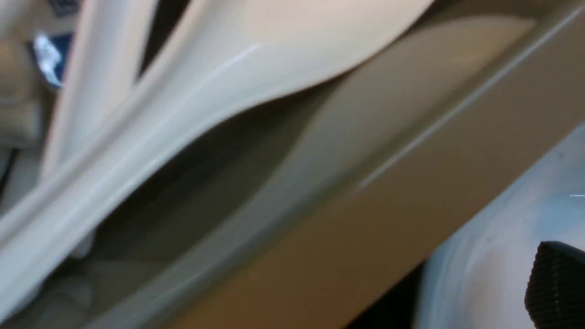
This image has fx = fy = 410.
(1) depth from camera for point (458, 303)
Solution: 0.13 m
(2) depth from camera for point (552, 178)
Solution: 0.14 m
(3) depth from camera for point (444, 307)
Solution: 0.13 m
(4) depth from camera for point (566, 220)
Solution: 0.14 m
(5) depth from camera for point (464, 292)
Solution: 0.13 m
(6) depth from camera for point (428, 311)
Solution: 0.13 m
